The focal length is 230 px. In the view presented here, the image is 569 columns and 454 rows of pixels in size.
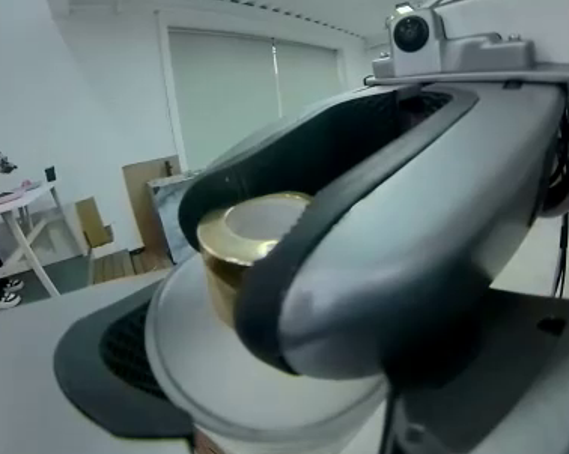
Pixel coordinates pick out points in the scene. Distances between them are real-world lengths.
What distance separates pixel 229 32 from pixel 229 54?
13.68 inches

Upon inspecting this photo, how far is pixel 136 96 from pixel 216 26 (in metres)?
1.45

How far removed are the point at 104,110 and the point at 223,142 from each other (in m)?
1.45

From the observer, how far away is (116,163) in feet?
6.20

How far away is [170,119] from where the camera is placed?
2.10m

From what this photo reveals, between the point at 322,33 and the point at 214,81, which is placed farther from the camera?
the point at 322,33

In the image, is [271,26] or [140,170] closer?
[140,170]

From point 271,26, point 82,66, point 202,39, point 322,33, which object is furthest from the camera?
point 322,33

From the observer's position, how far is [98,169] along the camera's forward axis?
5.871 feet

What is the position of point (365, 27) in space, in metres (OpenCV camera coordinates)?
(1.655, -3.756, 3.146)

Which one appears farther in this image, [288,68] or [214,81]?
[288,68]

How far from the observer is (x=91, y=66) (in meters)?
1.38

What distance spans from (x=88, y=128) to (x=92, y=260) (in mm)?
1254

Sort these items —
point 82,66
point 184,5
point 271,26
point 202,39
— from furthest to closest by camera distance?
1. point 271,26
2. point 202,39
3. point 184,5
4. point 82,66

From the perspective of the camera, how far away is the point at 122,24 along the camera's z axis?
1.38 meters

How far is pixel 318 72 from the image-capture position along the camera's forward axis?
353.4 cm

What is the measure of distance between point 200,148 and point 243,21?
186.3 centimetres

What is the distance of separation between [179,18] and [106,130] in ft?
5.11

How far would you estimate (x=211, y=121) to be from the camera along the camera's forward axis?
250.1 cm

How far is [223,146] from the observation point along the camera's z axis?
2.72 meters

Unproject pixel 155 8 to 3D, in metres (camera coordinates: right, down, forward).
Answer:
(-1.401, -2.206, 1.443)

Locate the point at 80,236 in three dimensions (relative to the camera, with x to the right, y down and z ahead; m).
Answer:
(-1.892, 0.212, 1.746)

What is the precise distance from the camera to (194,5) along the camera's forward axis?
166.1 cm
